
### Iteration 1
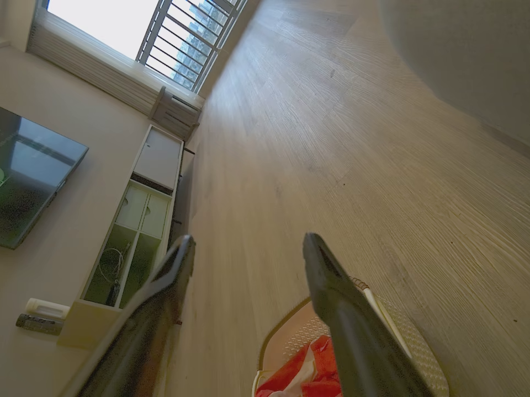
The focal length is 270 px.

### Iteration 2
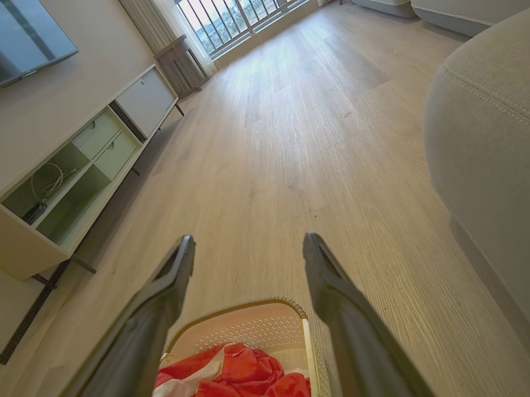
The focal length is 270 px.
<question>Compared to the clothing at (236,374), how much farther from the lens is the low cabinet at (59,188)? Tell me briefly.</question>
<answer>Approximately 0.82 meters.</answer>
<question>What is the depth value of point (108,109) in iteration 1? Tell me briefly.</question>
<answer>Close to 3.24 meters.</answer>
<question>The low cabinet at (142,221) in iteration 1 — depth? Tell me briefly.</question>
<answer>About 1.69 meters from the camera.</answer>
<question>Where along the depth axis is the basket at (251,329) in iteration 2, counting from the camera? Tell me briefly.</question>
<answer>0.54 meters or so.</answer>
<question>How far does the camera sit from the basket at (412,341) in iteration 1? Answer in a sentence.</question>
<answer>The camera is 0.39 meters from the basket at (412,341) in iteration 1.</answer>
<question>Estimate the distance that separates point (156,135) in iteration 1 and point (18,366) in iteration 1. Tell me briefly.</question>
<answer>Roughly 2.02 meters in a straight line.</answer>
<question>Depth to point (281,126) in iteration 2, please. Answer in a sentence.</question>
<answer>The depth is 1.39 meters.</answer>
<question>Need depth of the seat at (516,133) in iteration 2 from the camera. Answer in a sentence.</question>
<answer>The camera is 0.27 meters from the seat at (516,133) in iteration 2.</answer>
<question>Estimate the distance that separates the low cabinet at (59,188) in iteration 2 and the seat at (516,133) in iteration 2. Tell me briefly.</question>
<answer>Roughly 1.68 meters.</answer>
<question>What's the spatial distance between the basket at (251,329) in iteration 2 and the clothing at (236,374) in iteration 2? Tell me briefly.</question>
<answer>approx 0.09 meters</answer>
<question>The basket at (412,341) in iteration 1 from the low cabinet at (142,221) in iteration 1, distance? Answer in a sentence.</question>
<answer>It comes to 1.63 meters.</answer>
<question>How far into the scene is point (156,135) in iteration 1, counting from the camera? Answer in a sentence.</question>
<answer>Its depth is about 2.59 meters.</answer>
